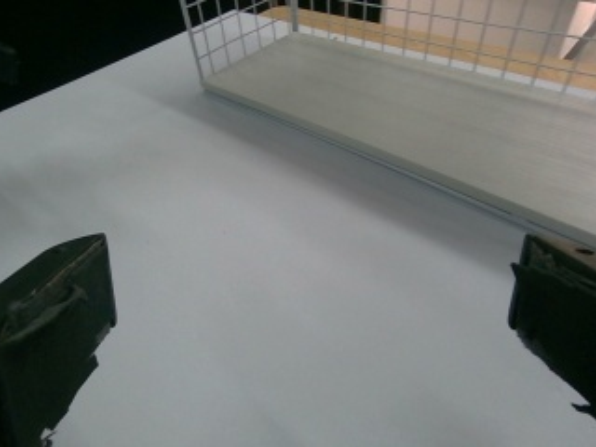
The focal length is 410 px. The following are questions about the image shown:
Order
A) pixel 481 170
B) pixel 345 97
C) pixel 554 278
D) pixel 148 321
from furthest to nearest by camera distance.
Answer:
pixel 345 97
pixel 481 170
pixel 148 321
pixel 554 278

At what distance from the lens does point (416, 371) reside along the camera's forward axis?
0.695 feet

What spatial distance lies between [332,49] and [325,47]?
1.2 cm

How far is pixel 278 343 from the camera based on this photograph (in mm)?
228

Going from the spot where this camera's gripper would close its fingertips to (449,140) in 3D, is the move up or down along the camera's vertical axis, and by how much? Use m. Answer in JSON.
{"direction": "up", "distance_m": 0.071}

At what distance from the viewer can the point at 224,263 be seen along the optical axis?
0.271m

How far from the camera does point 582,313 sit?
7.2cm

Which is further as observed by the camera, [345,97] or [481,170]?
[345,97]

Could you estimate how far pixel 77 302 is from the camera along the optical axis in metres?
0.069

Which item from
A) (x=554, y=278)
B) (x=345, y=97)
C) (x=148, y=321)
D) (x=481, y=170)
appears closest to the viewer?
(x=554, y=278)

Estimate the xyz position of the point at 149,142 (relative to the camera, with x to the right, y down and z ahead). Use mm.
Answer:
(-143, -78, 382)

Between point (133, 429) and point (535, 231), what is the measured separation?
0.871 feet

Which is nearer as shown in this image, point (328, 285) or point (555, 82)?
point (328, 285)

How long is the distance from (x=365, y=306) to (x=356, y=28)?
41.7 cm

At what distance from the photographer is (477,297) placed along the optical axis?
0.240 m

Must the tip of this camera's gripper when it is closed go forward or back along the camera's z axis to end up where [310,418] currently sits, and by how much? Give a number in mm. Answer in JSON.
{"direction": "forward", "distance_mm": 86}

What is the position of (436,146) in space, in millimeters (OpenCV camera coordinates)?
(106, -60, 318)

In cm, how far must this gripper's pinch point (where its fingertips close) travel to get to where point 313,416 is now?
12.4

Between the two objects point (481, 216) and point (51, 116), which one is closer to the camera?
point (481, 216)

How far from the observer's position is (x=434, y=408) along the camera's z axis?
199mm

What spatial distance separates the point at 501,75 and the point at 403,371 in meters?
0.303

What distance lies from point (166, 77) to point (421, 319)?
408 mm

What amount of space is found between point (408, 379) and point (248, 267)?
0.386 ft

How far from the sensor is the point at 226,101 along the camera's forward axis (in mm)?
424

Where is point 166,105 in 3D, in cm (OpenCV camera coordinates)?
(-14.3, -12.8, 43.1)

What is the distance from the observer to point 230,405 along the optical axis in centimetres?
20.5

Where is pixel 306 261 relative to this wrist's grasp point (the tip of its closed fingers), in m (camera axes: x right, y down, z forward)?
(0.003, 0.019, 0.155)
